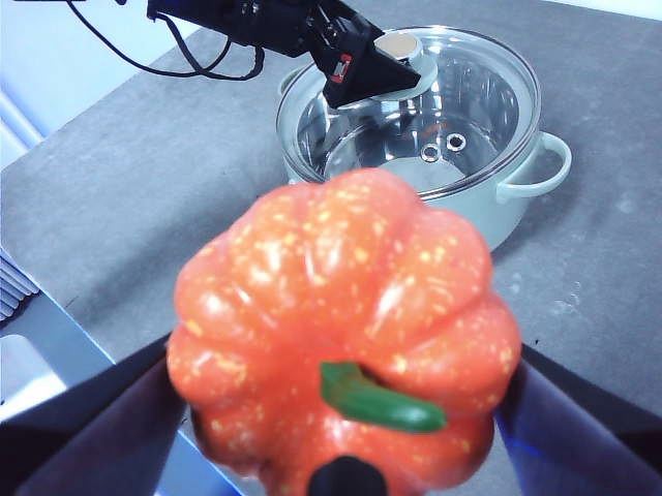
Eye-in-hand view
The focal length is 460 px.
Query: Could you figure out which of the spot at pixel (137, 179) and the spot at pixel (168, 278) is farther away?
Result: spot at pixel (137, 179)
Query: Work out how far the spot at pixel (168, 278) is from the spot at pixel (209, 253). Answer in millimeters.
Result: 471
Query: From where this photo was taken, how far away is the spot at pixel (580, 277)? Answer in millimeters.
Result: 449
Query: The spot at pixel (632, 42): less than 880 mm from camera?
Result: yes
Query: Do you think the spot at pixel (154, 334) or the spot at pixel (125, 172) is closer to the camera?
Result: spot at pixel (154, 334)
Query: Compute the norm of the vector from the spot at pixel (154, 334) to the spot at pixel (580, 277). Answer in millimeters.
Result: 435
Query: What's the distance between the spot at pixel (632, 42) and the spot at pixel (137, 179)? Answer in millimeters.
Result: 707
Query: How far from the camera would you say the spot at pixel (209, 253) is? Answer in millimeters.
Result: 102
